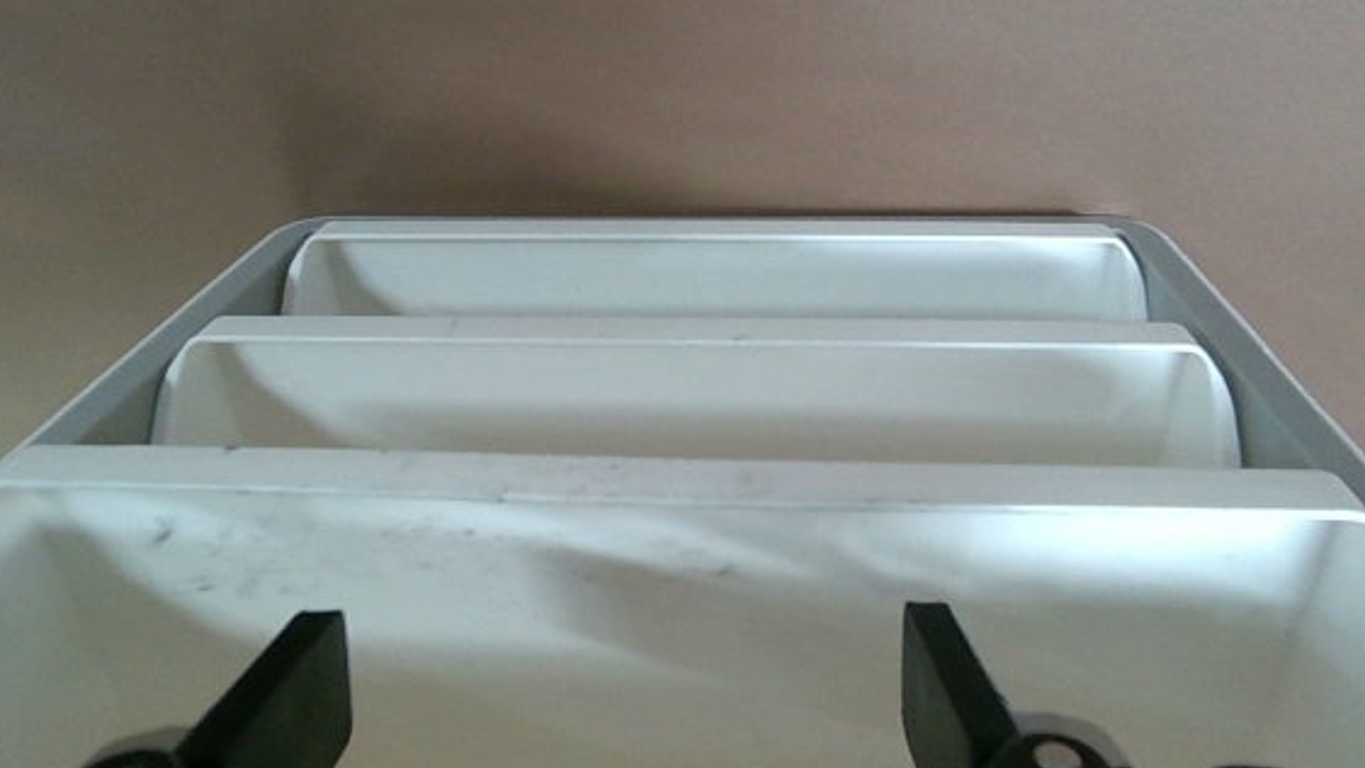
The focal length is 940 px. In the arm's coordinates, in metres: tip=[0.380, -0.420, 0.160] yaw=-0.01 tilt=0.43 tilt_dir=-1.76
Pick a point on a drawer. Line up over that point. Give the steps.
Drawer: at (686, 611)
Going straight down, the gripper lands at: (638, 582)
Offset right in the image ≈ 0.008 m
Offset up in the image ≈ -0.006 m
Image right, in the arm's axes = (cos(yaw), sin(yaw)) = (cos(-0.01), sin(-0.01)) = (1.000, -0.010)
Image up, in the arm's axes = (-sin(yaw), cos(yaw)) = (0.010, 1.000)
Move = offset right × image right + offset up × image up = 0.008 × (1.000, -0.010) + (-0.006) × (0.010, 1.000) = (0.008, -0.006) m
Target = tip + move = (0.380, -0.420) + (0.008, -0.006) = (0.388, -0.426) m
Length of the move = √(0.008² + (-0.006)²) = 0.010 m
Already lined up (within 0.02 m)? 0.010 < 0.02, so yes
